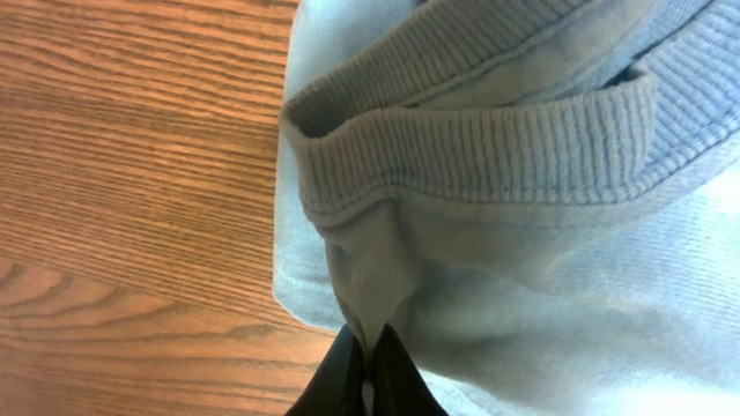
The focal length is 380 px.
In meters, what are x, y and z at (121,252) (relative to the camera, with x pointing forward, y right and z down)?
(0.179, -0.118, 0.022)

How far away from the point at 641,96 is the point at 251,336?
7.17 inches

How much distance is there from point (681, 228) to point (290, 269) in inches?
5.65

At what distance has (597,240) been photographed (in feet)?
0.429

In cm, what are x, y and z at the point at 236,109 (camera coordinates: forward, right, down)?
(14.6, -5.1, -3.8)

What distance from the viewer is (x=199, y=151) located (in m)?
0.155

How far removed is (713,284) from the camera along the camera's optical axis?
0.130m

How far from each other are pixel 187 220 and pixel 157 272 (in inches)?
1.37

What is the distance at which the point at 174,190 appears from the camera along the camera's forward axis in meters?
0.163

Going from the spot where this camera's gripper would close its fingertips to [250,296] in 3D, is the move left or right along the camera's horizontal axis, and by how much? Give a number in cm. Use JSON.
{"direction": "left", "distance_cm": 5.3}

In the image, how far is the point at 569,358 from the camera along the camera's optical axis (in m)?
0.143

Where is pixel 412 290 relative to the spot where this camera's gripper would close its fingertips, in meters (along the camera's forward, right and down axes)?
(0.047, 0.017, -0.003)

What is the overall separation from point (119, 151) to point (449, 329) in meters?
0.159

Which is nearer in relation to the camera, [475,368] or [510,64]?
[510,64]

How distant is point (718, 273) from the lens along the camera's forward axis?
5.08 inches

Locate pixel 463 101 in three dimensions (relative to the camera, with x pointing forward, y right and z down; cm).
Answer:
(12.7, 3.3, -3.6)

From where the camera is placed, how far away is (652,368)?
14.0 centimetres

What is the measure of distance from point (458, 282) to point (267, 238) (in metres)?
0.081

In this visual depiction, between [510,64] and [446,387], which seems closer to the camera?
[510,64]

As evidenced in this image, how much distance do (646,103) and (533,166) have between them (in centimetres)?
3.8

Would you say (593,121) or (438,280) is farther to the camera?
(438,280)

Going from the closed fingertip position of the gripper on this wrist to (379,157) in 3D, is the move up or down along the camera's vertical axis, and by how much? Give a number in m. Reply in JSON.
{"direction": "up", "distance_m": 0.051}

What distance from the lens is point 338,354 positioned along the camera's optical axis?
2.90 inches

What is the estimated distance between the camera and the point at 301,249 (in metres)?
0.151

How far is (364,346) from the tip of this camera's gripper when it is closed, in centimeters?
1.5
